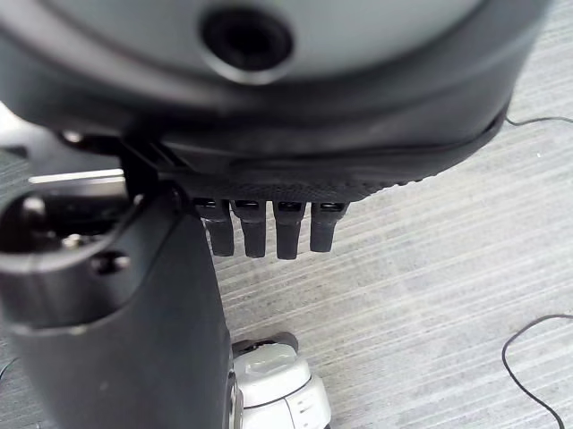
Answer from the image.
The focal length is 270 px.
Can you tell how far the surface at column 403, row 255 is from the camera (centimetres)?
58.3

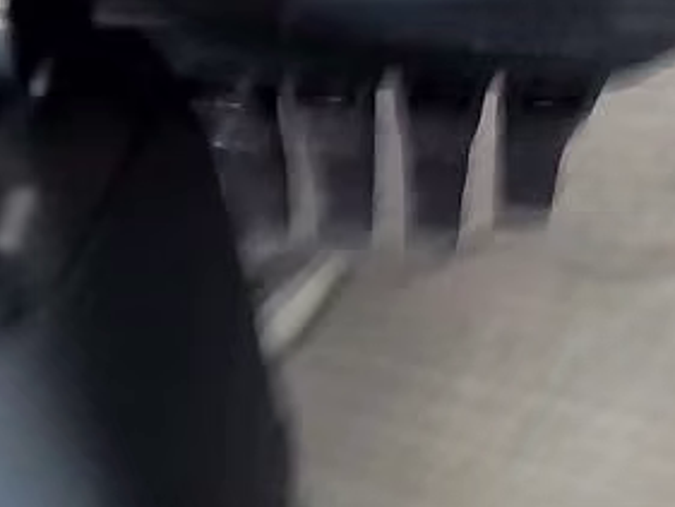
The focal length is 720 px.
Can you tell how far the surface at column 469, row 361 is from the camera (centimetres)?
61.8

